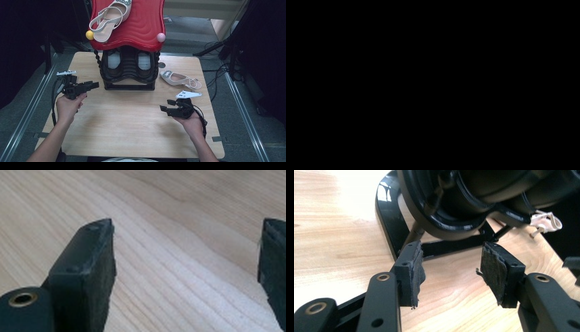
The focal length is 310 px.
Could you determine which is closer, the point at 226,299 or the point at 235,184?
the point at 226,299

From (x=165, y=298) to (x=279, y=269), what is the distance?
0.350ft

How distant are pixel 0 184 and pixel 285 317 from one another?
0.268 metres

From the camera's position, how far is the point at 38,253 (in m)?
0.231

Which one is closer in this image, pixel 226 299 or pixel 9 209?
pixel 226 299

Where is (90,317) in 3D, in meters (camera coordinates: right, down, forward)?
(-0.012, 0.015, 0.074)

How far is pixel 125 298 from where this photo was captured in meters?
0.195

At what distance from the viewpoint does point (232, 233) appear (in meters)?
0.194

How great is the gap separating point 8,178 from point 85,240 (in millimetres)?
232

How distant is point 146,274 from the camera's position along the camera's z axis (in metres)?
0.198

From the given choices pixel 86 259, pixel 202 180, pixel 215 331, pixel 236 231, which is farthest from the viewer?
pixel 202 180

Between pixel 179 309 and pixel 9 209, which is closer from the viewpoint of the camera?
pixel 179 309

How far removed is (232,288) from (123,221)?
0.296 feet

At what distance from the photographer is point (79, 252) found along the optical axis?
3.12 inches

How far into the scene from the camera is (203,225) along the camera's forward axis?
0.666 feet

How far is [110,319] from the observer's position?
191 mm

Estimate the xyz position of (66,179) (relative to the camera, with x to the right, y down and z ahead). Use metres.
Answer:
(-0.064, -0.060, 0.261)

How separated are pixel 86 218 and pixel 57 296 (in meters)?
0.168

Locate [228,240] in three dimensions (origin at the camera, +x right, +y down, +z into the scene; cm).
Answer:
(5.4, -0.6, 19.3)

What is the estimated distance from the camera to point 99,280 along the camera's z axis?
81 millimetres

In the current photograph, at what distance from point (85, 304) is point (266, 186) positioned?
17.2cm

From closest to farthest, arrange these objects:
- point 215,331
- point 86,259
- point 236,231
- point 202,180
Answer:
point 86,259
point 215,331
point 236,231
point 202,180

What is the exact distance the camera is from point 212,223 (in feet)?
0.662
